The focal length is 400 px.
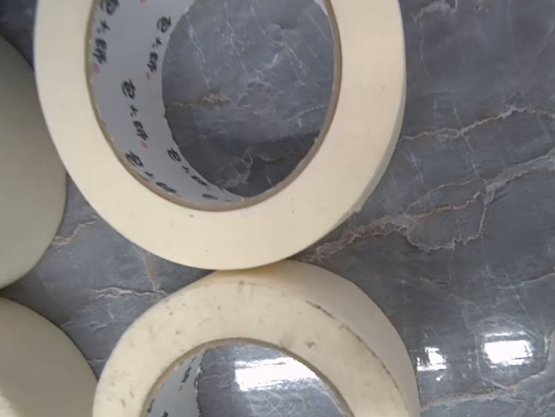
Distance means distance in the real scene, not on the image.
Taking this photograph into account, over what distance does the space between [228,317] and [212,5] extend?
4.31 inches

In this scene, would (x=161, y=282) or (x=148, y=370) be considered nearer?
(x=148, y=370)

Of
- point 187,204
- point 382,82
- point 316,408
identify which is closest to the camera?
point 382,82

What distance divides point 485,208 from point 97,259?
0.165m

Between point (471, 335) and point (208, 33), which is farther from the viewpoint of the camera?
point (208, 33)

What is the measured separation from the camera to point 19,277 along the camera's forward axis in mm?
202

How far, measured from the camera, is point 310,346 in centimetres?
12.2

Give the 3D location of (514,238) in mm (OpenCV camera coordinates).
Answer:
(89, 10, 135)

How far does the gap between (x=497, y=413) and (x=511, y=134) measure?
0.101m

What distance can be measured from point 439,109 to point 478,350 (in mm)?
88

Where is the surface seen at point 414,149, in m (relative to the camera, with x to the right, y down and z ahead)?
(0.052, -0.021, 0.144)

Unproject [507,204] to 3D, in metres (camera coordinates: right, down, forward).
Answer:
(0.085, -0.002, 0.135)

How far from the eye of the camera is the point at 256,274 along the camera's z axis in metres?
0.133

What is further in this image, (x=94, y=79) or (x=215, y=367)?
(x=215, y=367)

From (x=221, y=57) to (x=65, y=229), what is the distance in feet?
0.325

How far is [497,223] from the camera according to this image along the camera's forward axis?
136 millimetres

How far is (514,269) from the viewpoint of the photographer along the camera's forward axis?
0.444 ft

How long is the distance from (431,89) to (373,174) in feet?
0.162

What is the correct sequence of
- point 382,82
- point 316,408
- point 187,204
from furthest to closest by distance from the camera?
point 316,408 > point 187,204 > point 382,82

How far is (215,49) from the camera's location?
0.544 feet

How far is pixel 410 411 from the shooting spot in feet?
0.381

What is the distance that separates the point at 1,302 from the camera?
0.656 ft

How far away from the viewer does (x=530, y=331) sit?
0.441 feet
